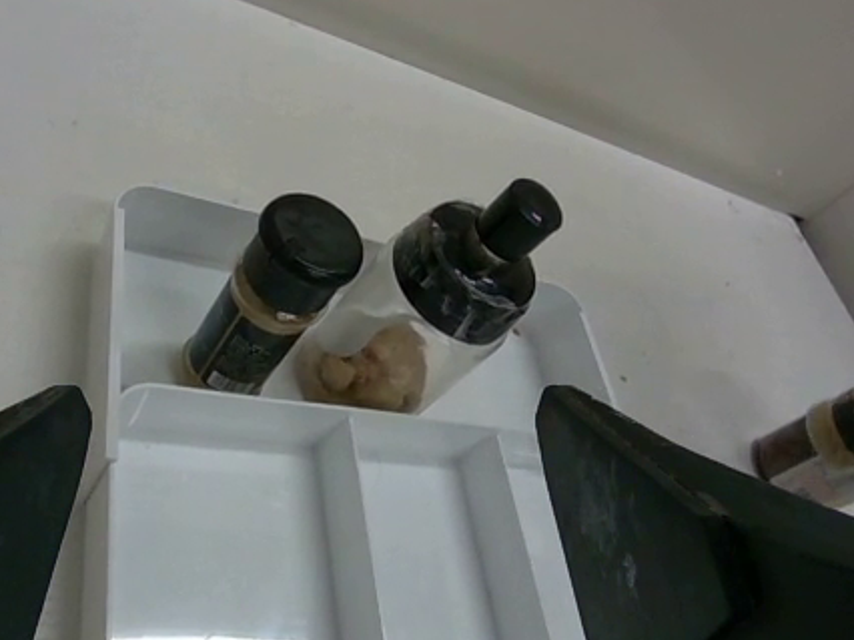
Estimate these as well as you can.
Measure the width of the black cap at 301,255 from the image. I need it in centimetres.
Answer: 4.4 cm
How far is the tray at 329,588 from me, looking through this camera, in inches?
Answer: 12.7 in
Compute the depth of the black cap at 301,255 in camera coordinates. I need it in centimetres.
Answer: 27.2 cm
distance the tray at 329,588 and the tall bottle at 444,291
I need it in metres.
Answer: 0.131 m
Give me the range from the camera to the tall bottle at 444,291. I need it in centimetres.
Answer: 30.3 cm
